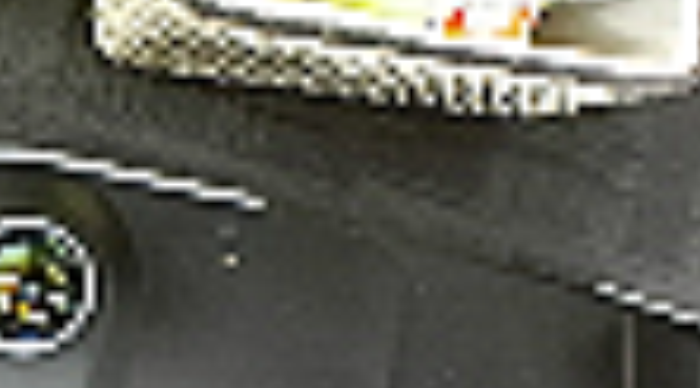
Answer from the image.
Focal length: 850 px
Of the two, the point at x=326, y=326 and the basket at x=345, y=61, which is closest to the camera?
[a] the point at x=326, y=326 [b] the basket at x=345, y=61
a
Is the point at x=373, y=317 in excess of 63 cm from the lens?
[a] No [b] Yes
a
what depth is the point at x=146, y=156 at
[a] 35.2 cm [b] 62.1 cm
b
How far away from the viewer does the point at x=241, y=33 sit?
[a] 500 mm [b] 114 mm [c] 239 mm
a
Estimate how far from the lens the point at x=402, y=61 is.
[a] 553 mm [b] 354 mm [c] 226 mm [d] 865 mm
a
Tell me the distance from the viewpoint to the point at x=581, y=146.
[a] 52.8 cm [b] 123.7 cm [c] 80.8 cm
c
